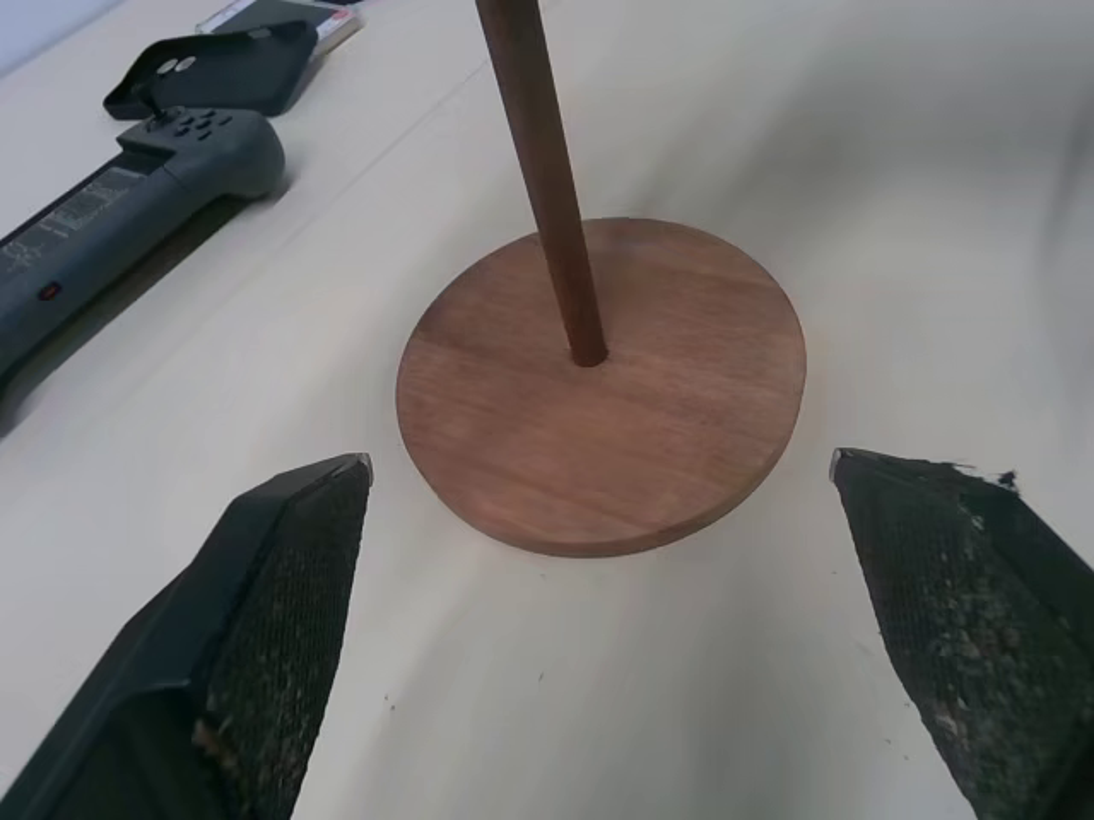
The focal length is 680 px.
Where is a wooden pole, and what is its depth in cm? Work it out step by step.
Pixel: (542, 171)
Opposite edges: (525, 185), (571, 174)
Apparent span = √((571 − 525)² + (185 − 174)²) = 47 px
Actual span ≈ 1.2 cm
Distance from the camera = focal length × actual span ÷ apparent span = 680 × 1.2 ÷ 47 = 17.4 cm
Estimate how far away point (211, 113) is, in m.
0.34
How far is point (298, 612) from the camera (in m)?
0.07
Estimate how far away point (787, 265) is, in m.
0.25
